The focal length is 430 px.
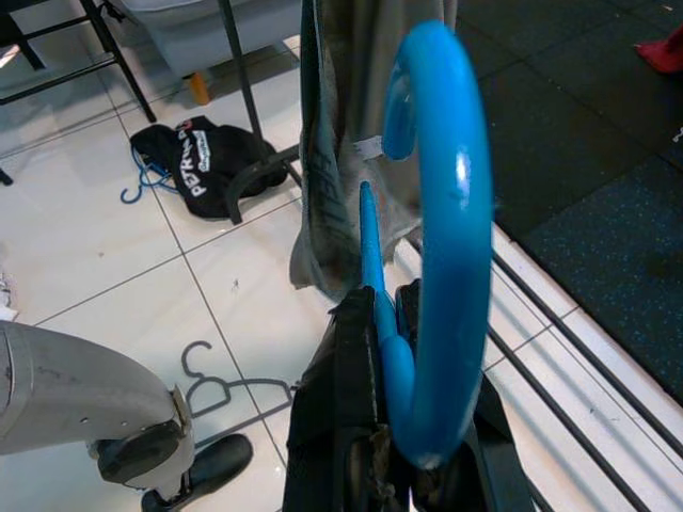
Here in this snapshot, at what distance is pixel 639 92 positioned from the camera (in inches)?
43.42

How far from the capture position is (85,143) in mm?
1139

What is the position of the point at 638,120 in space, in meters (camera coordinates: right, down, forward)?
(0.733, -0.327, 1.054)

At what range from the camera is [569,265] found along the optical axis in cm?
86.2

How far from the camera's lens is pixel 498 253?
0.897m

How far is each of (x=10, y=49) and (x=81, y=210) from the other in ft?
2.414

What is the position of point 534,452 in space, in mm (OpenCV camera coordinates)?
(315, 330, 701)

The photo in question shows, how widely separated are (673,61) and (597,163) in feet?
1.383

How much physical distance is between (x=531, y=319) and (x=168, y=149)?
0.925m

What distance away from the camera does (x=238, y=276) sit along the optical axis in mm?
912

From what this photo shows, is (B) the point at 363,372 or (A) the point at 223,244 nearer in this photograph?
(B) the point at 363,372

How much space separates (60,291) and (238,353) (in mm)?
435

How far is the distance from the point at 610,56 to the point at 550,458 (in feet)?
3.547

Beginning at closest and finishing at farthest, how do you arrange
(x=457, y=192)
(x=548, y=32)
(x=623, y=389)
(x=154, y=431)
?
(x=457, y=192) → (x=154, y=431) → (x=623, y=389) → (x=548, y=32)

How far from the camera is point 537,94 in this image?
3.663 feet

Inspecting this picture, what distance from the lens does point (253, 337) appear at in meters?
0.844

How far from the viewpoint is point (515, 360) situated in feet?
2.204

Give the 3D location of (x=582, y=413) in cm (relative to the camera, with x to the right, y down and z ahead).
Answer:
(41.0, 27.5, 72.8)

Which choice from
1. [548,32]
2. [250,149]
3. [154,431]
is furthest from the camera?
[548,32]

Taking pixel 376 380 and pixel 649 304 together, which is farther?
pixel 649 304

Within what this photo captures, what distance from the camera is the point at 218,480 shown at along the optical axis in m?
0.693

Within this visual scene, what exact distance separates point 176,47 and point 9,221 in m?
0.578

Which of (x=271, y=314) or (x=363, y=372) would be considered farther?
(x=271, y=314)
